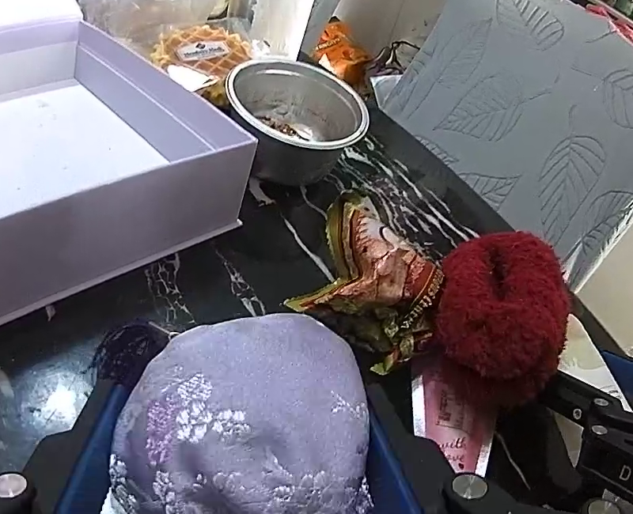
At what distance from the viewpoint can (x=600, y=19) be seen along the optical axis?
0.570 metres

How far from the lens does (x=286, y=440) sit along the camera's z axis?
91 mm

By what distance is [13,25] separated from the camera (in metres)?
0.282

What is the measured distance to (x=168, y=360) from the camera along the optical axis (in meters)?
0.104

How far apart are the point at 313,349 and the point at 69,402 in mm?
120

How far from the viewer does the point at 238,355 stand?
104mm

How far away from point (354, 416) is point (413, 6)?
95.63 inches

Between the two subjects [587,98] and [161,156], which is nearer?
[161,156]

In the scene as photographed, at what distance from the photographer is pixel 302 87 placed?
0.347m

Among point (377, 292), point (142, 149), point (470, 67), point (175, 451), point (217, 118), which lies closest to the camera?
point (175, 451)

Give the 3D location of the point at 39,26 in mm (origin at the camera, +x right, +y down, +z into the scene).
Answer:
(-206, -182, 299)

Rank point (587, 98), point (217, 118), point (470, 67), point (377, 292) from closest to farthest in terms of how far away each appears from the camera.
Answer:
point (377, 292), point (217, 118), point (587, 98), point (470, 67)

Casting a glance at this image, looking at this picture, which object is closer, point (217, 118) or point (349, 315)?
point (349, 315)

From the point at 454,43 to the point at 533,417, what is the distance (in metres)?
0.587

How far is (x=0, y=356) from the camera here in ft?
0.564

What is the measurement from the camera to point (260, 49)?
1.259ft

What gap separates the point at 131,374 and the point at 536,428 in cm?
21.4

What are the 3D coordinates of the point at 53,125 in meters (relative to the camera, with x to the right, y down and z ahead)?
(-0.182, -0.095, 0.297)

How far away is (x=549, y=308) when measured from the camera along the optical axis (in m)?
0.202

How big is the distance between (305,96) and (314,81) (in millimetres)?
14

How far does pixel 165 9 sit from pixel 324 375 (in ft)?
1.143

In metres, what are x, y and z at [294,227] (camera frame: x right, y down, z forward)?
(-0.013, -0.018, 0.300)

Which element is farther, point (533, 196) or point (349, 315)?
point (533, 196)
